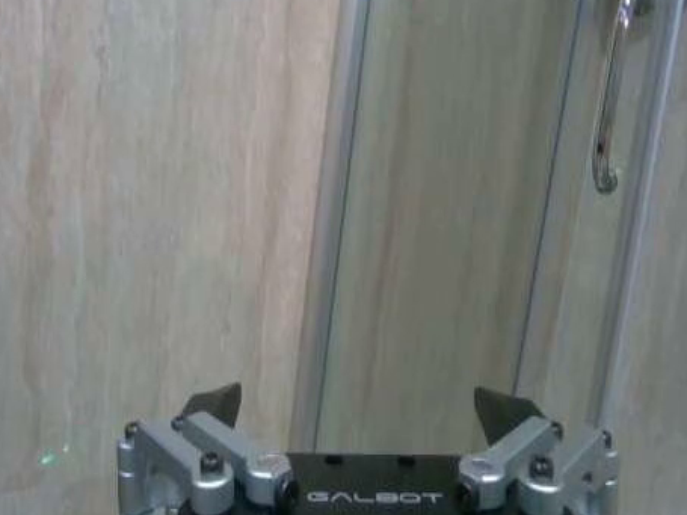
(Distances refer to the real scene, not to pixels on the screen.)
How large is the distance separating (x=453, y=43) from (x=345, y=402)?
1.470 feet

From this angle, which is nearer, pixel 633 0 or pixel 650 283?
pixel 633 0

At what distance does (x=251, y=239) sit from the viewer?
2.566ft

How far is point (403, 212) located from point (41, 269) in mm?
488

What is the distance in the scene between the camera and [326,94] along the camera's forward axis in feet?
2.67

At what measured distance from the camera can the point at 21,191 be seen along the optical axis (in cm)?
58.9

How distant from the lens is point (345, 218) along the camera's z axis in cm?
81.9

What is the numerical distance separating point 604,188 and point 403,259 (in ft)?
0.92

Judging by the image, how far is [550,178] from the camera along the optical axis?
0.55m

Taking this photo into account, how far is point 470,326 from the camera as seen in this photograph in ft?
2.06

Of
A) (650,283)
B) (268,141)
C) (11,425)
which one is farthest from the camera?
(650,283)

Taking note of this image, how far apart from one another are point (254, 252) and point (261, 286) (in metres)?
0.05

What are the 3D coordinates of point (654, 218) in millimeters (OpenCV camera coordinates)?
(789, -75, 1250)

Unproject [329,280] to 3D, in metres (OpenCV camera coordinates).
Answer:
(-0.022, 0.028, 0.834)

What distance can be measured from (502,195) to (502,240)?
41 millimetres

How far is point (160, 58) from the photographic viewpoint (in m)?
0.65

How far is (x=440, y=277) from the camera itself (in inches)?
26.22

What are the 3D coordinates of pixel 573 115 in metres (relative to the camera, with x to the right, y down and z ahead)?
(0.249, -0.116, 0.531)

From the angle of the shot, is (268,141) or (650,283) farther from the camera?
(650,283)

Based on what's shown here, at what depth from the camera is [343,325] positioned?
2.681 feet

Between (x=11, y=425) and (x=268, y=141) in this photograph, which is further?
(x=268, y=141)

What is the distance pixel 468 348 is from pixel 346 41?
41.8cm

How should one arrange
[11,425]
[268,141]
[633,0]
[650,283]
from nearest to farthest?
[633,0]
[11,425]
[268,141]
[650,283]
